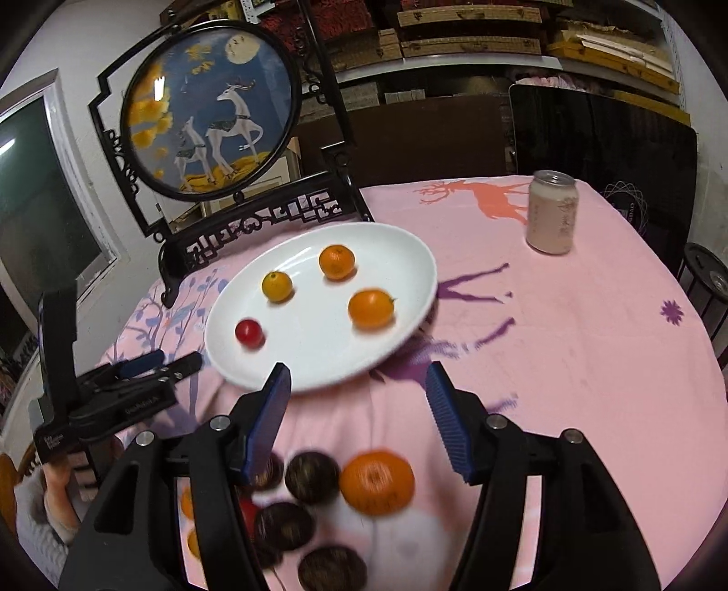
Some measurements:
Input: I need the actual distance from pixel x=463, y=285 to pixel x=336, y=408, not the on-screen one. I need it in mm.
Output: Roughly 173 millimetres.
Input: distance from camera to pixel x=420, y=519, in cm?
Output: Roughly 13.2 centimetres.
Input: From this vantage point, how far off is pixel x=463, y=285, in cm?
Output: Roughly 27.5 centimetres.
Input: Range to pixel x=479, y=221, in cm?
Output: Roughly 36.3 centimetres.
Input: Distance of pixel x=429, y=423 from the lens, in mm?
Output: Roughly 183 millimetres.
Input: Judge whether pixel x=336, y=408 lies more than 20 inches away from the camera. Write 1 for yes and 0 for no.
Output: 0
